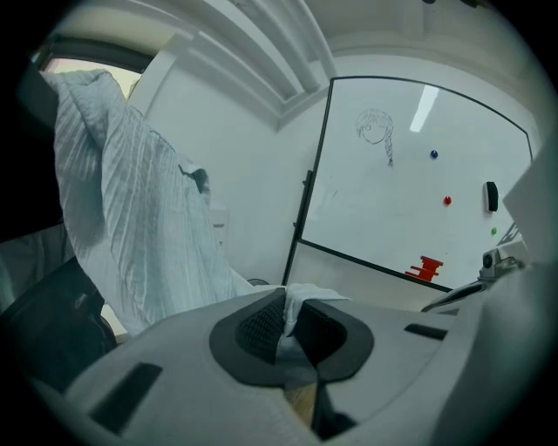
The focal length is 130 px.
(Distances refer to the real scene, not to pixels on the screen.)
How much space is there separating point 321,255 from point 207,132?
1.039 meters

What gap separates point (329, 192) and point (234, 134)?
721mm

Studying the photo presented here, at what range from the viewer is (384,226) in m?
0.413

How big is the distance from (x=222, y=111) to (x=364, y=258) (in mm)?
1080

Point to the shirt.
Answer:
(132,218)

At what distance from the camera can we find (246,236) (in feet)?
3.562

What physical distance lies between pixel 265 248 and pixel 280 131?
1.039 meters

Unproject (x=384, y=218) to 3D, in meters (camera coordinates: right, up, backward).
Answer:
(0.373, 0.019, -0.412)

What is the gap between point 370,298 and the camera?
26.53 inches

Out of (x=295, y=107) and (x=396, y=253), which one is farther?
(x=295, y=107)

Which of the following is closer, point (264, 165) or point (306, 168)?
point (306, 168)

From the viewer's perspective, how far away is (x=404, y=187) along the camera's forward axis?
0.368 meters

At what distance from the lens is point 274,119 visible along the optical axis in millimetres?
966

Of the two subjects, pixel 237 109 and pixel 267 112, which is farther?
pixel 267 112

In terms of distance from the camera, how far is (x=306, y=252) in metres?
0.920

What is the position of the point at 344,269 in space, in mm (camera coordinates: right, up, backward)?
(394, -295, -769)

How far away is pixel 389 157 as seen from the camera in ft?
1.271

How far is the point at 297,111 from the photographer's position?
0.919 metres
